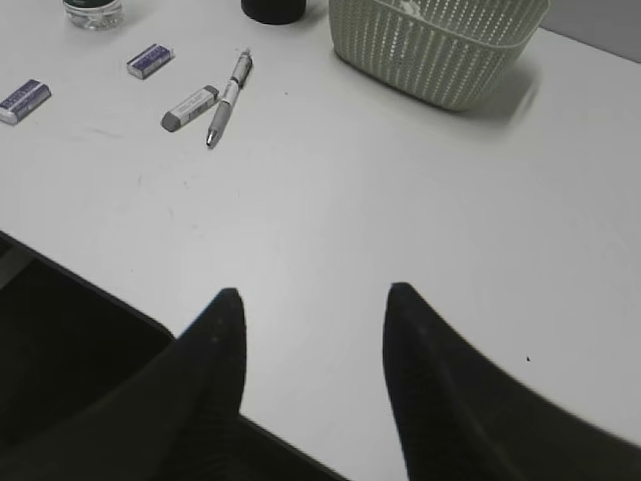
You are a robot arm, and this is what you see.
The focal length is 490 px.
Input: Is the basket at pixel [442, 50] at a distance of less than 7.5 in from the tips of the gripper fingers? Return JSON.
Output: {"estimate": false}
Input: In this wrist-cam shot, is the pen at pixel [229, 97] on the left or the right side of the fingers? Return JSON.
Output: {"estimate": "left"}
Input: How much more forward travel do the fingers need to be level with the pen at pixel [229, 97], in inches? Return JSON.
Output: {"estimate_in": 15.3}
